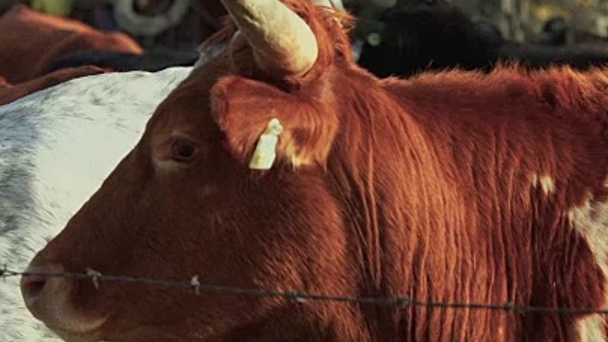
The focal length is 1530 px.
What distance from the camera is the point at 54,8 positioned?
12899mm

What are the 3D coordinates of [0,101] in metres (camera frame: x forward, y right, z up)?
(5.00, -0.99, 0.23)

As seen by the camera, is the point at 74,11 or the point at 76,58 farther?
the point at 74,11

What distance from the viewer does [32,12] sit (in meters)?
10.7

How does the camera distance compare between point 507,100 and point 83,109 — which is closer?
point 507,100

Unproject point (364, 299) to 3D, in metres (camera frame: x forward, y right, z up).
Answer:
(2.99, 0.12, -0.25)

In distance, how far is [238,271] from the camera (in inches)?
118

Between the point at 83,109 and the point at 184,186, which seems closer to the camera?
the point at 184,186

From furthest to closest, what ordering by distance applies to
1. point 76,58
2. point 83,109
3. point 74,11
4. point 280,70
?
point 74,11, point 76,58, point 83,109, point 280,70

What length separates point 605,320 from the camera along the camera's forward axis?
2.94 m

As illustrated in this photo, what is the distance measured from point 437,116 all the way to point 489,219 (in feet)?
0.78

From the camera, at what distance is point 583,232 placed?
119 inches

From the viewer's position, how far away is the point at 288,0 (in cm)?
302

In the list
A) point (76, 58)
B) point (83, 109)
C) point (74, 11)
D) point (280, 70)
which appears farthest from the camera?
point (74, 11)

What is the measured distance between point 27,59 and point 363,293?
21.1 ft

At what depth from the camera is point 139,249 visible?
304cm

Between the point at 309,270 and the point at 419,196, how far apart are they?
263 millimetres

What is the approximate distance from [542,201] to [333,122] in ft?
1.51

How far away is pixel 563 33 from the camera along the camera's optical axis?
37.7 feet

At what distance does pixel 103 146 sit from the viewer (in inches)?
160

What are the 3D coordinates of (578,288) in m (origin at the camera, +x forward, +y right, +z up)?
(2.98, 0.54, -0.23)

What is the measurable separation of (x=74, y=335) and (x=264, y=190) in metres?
0.52

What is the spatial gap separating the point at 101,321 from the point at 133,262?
152 millimetres
